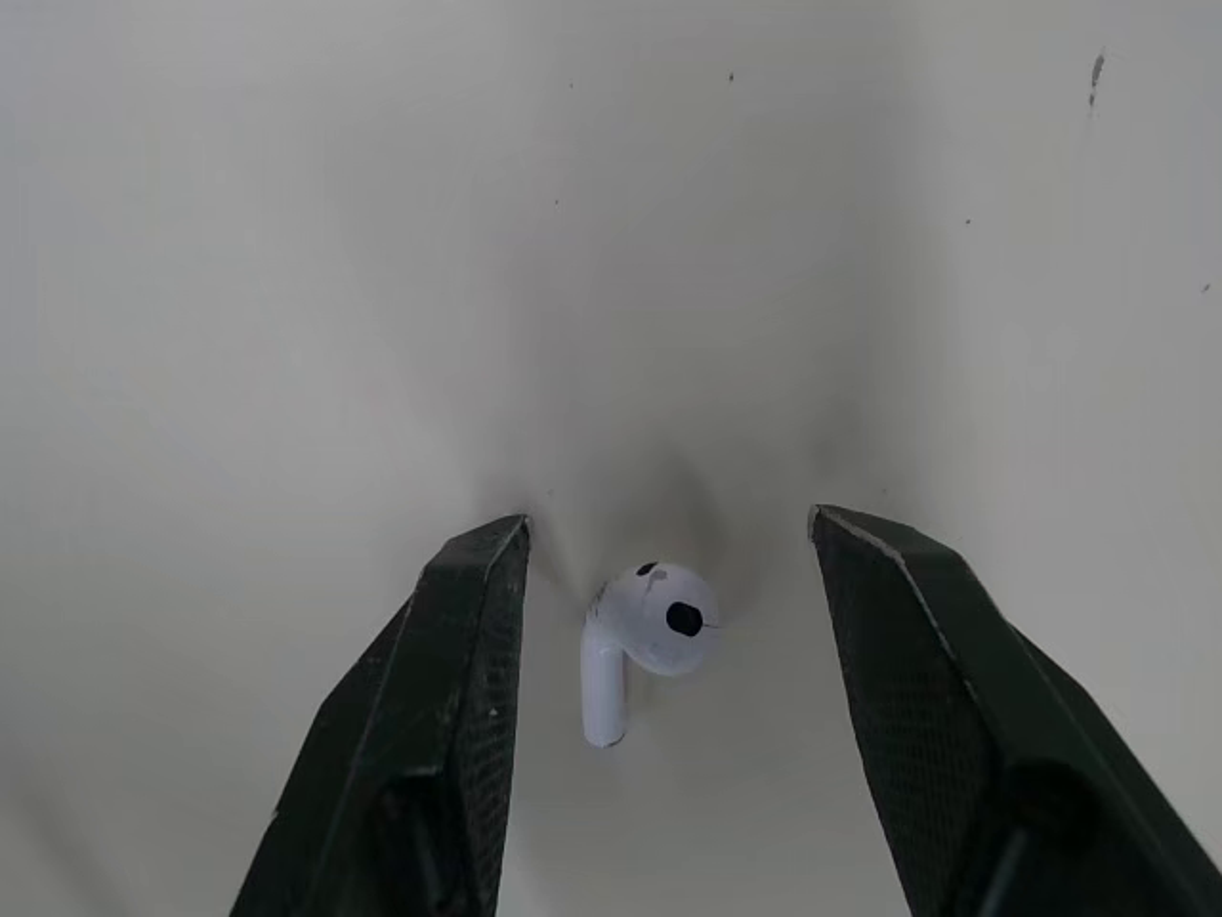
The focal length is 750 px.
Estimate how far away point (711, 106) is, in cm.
9.0
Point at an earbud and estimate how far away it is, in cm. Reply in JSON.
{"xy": [646, 640], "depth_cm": 9.5}
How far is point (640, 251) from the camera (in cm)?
9.5
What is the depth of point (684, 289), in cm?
9.6
